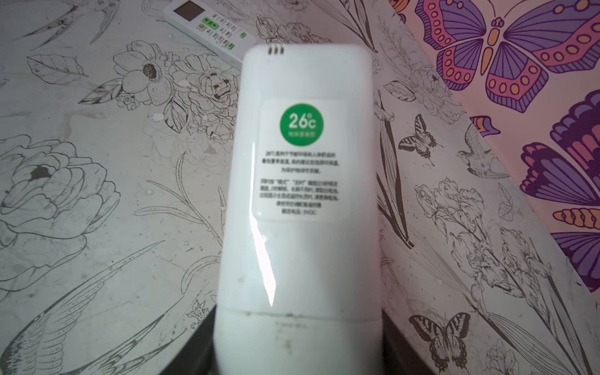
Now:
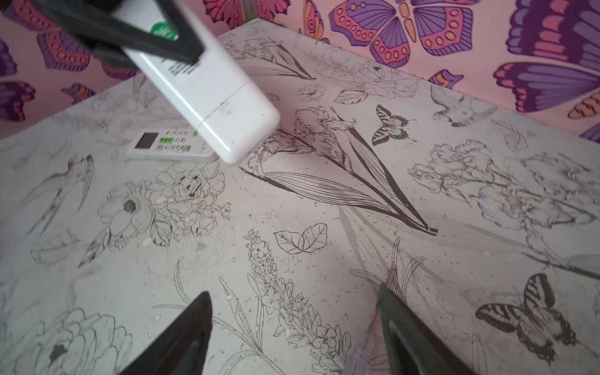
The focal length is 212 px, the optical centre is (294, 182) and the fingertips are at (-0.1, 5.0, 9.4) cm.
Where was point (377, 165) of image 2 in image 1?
[394, 167]
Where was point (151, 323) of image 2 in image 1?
[142, 193]
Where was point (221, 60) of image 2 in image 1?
out of view
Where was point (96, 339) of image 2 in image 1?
[83, 180]
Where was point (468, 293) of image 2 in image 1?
[411, 302]
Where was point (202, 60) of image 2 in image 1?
out of view
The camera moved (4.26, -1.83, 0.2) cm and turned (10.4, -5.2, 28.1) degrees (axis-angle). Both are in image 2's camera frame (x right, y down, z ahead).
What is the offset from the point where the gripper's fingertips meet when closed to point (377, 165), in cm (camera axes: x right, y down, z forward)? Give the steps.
Match in image 1: (394, 167)
Lens distortion: small
With the camera's turn undone = (394, 167) rotated by (-10.4, 5.2, -28.1) degrees = (405, 153)
Parallax in x = 405 - 377 = 28 px
Pixels from centre = 405 - 294 = 111 px
Depth = (focal length * move right - pixels from centre * move ahead) / parallax = (212 * 4.26 - 111 * 0.2) / 28 = (903.12 - 22.2) / 28 = 880.92 / 28 = 31.5 cm
Right of the camera = (x - centre x) * depth / focal length = (377 - 294) * 31.5 / 212 = 12.3 cm
Down from the camera = (y - centre y) * depth / focal length = (165 - 182) * 31.5 / 212 = -2.5 cm
Offset = (right, down, depth) - fingertips = (12.3, -2.5, 31.5) - (-0.1, 5.0, 9.4) = (12.4, -7.5, 22.1) cm
Would the fingertips close on that exact spot? no
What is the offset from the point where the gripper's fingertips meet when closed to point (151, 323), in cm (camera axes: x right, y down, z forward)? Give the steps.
Match in image 1: (142, 193)
Lens distortion: small
With the camera's turn undone = (142, 193) rotated by (-10.4, 5.2, -28.1) degrees = (193, 296)
Parallax in x = 193 - 151 = 42 px
Pixels from centre = 193 - 294 = -101 px
Depth = (focal length * move right - pixels from centre * move ahead) / parallax = (212 * 4.26 - (-101) * 0.2) / 42 = (903.12 - (-20.2)) / 42 = 923.32 / 42 = 22.0 cm
Right of the camera: about -14.9 cm
Down from the camera: about 13.7 cm
Offset = (right, down, depth) - fingertips = (-14.9, 13.7, 22.0) - (-0.1, 5.0, 9.4) = (-14.8, 8.7, 12.6) cm
Would the fingertips close on that exact spot? no
